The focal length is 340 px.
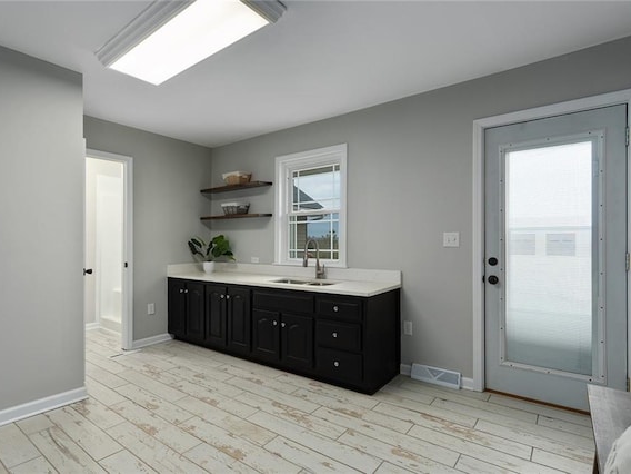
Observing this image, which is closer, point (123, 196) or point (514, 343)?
point (514, 343)

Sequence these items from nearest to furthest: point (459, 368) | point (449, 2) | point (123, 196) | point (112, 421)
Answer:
point (449, 2) → point (112, 421) → point (459, 368) → point (123, 196)

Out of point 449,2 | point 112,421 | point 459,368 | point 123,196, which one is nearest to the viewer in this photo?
point 449,2

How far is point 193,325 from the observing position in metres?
3.99

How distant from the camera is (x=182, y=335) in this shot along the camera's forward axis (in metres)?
4.13

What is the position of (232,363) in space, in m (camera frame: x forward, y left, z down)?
(3.46, 0.84, 1.28)

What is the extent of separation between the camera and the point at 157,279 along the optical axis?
4187 mm

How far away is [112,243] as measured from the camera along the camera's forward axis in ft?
15.6

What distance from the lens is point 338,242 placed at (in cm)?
369

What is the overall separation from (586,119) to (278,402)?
3.00 meters

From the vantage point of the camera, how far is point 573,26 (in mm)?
2127

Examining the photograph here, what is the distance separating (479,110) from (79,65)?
10.3 feet

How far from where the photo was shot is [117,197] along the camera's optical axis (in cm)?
468

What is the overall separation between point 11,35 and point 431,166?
3.19m

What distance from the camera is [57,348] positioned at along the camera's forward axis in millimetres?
2570

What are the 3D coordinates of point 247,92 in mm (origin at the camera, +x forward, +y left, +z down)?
(3045, 609, -1284)

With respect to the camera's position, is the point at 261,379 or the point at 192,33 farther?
the point at 261,379

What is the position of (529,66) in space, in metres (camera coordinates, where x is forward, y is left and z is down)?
(2.57, -1.60, -1.28)

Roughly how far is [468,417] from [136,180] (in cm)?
401

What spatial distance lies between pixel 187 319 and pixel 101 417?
1.72 m

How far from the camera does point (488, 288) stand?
2.77 m

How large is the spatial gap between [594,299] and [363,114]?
2.43 m
